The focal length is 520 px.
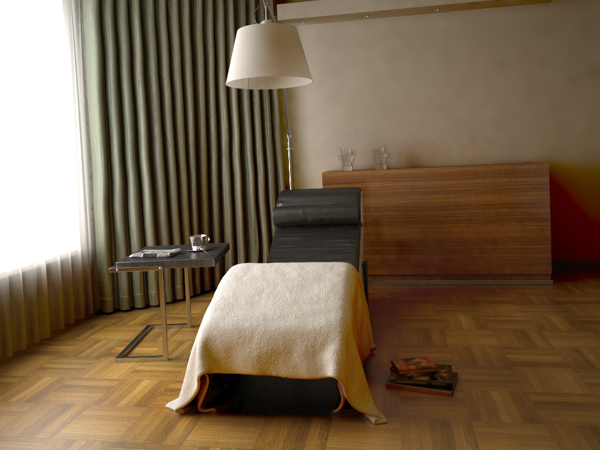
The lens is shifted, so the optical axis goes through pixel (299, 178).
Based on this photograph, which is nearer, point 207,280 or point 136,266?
point 136,266

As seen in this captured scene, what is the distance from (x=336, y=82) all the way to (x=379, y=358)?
2.55 meters

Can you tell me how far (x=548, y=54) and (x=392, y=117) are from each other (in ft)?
4.33

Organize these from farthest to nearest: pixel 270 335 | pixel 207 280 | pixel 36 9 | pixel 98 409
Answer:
pixel 207 280
pixel 36 9
pixel 98 409
pixel 270 335

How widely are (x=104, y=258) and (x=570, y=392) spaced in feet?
9.35

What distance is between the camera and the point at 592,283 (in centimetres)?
379

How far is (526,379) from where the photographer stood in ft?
7.46

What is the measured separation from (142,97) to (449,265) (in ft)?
8.44

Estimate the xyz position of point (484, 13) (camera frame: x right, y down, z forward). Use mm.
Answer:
(1504, -1344, 4223)

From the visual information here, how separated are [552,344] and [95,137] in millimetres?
3036

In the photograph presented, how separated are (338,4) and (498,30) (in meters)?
1.32

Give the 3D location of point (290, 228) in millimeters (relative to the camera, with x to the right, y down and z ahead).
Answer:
(-60, 332, 3413)

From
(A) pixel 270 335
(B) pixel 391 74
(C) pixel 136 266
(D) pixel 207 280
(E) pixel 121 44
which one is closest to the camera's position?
(A) pixel 270 335

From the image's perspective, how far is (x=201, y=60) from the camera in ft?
12.9

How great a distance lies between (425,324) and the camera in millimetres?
3054

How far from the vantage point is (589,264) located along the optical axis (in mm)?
4164

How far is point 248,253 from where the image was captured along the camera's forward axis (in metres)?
4.22

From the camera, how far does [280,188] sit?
4332 mm

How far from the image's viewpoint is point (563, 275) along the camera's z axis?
4.09m

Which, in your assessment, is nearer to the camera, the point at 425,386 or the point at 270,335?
the point at 270,335

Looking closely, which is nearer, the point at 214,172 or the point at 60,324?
the point at 60,324

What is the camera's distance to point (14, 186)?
2.80 meters

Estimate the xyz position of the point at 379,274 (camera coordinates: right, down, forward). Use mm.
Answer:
(622, 752, 4052)
